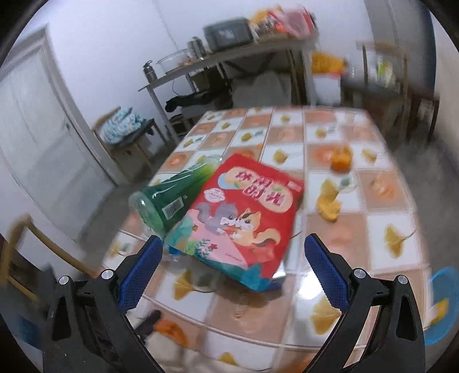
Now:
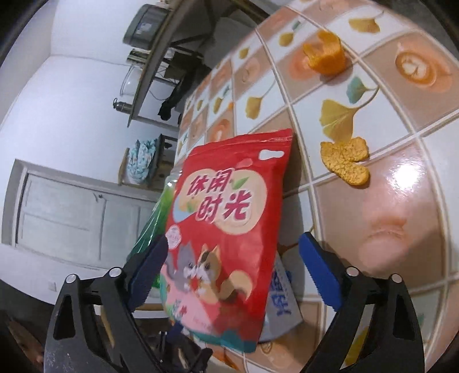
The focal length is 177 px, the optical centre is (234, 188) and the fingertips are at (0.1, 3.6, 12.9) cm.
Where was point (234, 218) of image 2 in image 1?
[272, 203]
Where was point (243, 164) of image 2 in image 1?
[279, 182]
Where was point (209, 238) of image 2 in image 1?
[253, 206]
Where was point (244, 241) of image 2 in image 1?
[278, 216]
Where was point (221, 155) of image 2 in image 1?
[263, 169]
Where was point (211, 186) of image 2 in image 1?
[256, 181]
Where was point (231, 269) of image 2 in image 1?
[267, 227]
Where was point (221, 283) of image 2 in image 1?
[257, 233]
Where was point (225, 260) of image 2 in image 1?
[263, 221]
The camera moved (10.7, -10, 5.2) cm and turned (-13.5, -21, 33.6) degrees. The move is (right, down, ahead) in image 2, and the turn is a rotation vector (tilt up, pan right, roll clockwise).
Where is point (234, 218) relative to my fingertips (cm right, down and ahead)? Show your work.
Match in image 1: (272, 203)
Lens distortion: small
Corrected for the turn = (272, 203) rotated by (13.5, 21, -33.6) degrees = (337, 112)
Shift in y = 112 − 218 = -106 px
Pixels from centre = 112 − 188 = -76 px
Depth = (focal length × move down − pixels from centre × move ahead) ÷ shift = (177 × (-10) − (-76) × 5.2) ÷ (-106) = (-1770 − (-395.2)) ÷ (-106) = -1374.8 ÷ (-106) = 13.0 cm
Right of the camera = (x − centre x) × depth ÷ focal length = (234 − 234) × 13.0 ÷ 177 = 0.0 cm
Down from the camera = (y − centre y) × depth ÷ focal length = (218 − 188) × 13.0 ÷ 177 = 2.2 cm
Offset = (right, down, depth) − fingertips = (0.0, 2.2, 13.0) − (0.1, 3.6, 12.9) = (-0.1, -1.4, 0.1) cm
If I closed now, would that point be between the fingertips? maybe
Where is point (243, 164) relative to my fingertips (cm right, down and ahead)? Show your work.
Match in image 1: (279, 182)
Lens distortion: small
Corrected for the turn = (279, 182) rotated by (13.5, 21, -33.6) degrees = (332, 84)
Shift in x = 332 − 243 = 89 px
Pixels from centre = 332 − 234 = 98 px
Depth = (focal length × move right − pixels from centre × move ahead) ÷ shift = (177 × 10.7 − 98 × 5.2) ÷ 89 = (1893.9 − 509.6) ÷ 89 = 1384.3 ÷ 89 = 15.6 cm
Right of the camera = (x − centre x) × depth ÷ focal length = (243 − 234) × 15.6 ÷ 177 = 0.8 cm
Down from the camera = (y − centre y) × depth ÷ focal length = (164 − 188) × 15.6 ÷ 177 = -2.1 cm
Offset = (right, down, depth) − fingertips = (0.8, -2.1, 15.6) − (0.1, 3.6, 12.9) = (0.7, -5.7, 2.7) cm
If I closed now, would that point be between the fingertips? no
